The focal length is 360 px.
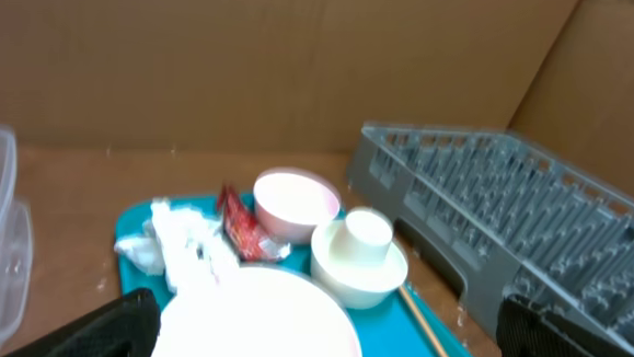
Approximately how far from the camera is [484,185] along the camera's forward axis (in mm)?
757

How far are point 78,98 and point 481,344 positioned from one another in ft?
2.039

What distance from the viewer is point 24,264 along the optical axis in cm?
35.0

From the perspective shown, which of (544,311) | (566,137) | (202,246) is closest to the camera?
(544,311)

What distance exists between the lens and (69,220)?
41.8 centimetres

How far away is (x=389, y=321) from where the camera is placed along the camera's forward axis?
1.323 ft

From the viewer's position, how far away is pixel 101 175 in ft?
1.642

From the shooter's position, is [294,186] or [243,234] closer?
[243,234]

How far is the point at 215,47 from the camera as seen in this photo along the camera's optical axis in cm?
54.7

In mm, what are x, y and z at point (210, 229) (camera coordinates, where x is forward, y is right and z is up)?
(415, -122, -59)

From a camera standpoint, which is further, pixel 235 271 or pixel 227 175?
pixel 227 175

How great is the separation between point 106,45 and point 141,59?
4.5 centimetres

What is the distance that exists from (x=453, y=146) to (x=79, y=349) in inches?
32.25

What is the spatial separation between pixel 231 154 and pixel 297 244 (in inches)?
9.89

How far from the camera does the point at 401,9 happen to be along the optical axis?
646 mm

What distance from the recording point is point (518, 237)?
0.629 m

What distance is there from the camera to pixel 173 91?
0.558 metres

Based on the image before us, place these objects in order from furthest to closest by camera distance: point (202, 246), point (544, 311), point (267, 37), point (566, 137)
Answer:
point (566, 137)
point (267, 37)
point (202, 246)
point (544, 311)

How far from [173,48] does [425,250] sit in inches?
18.53

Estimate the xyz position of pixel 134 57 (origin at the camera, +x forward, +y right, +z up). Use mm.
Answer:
(509, -257, 171)

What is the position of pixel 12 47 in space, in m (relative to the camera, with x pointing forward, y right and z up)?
(0.449, -0.374, 0.161)

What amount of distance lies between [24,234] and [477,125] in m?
0.950

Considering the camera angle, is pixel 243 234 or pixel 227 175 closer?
pixel 243 234
